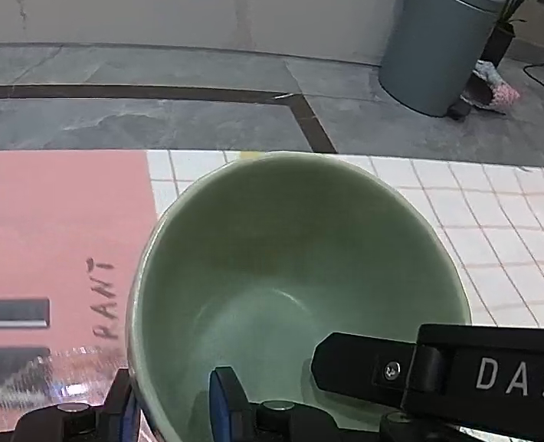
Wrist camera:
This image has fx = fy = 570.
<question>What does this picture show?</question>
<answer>It is a close view from a gripper camera of a round green bowl on a pink and white gridded surface, with a gray floor and a gray-blue cylindrical container behind.</answer>
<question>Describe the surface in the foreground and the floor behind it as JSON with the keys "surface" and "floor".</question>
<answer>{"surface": "pink on the left and white with a grid of lines on the right", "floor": "gray tiles with a dark strip"}</answer>
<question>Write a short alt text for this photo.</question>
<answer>A pale green bowl sits in front of a black gripper on a pink and white surface.</answer>
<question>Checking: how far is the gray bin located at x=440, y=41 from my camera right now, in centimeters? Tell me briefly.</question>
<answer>The camera is separated from the gray bin located at x=440, y=41 by 144 centimetres.</answer>
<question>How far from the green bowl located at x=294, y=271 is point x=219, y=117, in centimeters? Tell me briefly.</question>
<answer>Measured point to point, point x=219, y=117 and the green bowl located at x=294, y=271 are 115 centimetres apart.</answer>
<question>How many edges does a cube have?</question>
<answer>Twelve edges</answer>
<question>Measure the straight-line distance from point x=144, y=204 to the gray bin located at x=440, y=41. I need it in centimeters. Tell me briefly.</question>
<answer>The distance separating point x=144, y=204 and the gray bin located at x=440, y=41 is roughly 123 centimetres.</answer>
